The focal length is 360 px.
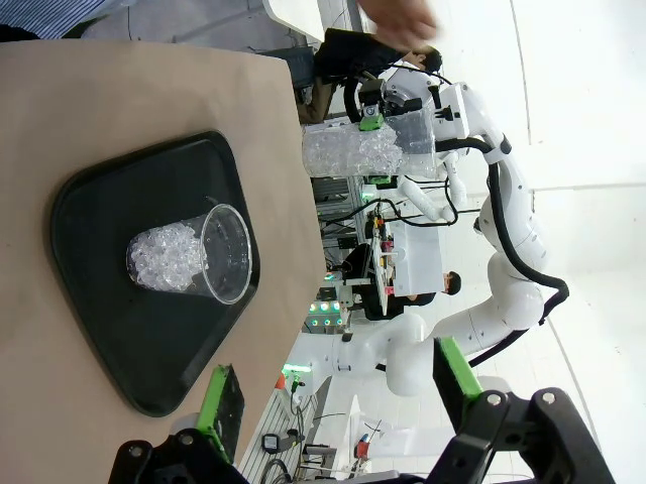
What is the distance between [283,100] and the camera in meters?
0.760

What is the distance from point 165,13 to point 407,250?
2292 millimetres

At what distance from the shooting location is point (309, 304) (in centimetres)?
89.1

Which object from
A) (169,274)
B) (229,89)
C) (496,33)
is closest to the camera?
(169,274)

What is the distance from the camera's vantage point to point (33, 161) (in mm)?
216

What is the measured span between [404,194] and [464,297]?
206.9 centimetres

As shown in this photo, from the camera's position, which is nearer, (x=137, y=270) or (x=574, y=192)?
(x=137, y=270)

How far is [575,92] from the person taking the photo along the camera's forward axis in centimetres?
292.2

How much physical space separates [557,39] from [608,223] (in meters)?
2.195

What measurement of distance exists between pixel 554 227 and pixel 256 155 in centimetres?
413.5

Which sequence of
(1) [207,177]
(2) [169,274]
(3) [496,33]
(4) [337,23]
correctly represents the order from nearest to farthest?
(2) [169,274], (1) [207,177], (3) [496,33], (4) [337,23]

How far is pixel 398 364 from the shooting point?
0.850 meters

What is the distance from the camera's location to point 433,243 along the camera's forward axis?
2.689 meters

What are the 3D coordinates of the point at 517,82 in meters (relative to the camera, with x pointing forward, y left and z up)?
(3.106, -1.925, 1.854)

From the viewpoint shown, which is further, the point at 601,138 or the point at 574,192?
the point at 574,192

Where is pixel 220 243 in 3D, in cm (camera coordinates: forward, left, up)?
(36.1, 11.3, 1.9)

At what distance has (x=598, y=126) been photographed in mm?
3005

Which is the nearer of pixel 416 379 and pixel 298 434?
pixel 416 379

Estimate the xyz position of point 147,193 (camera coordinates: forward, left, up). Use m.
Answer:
(0.359, 0.200, 0.075)

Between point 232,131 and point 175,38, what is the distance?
58.22 inches

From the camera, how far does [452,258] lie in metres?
4.189

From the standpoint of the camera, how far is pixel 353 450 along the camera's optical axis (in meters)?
1.180

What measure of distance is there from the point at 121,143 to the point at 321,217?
241.8 cm
